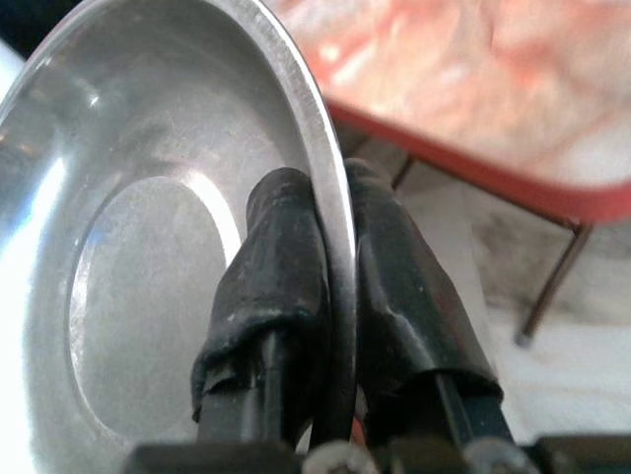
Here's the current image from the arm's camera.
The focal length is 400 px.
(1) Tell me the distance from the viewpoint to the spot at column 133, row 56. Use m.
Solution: 0.142 m
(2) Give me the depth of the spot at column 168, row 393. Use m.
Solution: 0.122 m
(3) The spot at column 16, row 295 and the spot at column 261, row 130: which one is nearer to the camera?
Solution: The spot at column 261, row 130
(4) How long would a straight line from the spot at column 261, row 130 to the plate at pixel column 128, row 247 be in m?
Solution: 0.070 m
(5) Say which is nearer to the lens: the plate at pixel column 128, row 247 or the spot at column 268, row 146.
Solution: The spot at column 268, row 146
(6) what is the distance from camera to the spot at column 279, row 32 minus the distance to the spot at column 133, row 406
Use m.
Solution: -0.046 m
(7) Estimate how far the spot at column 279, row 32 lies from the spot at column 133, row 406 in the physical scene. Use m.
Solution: 0.121 m
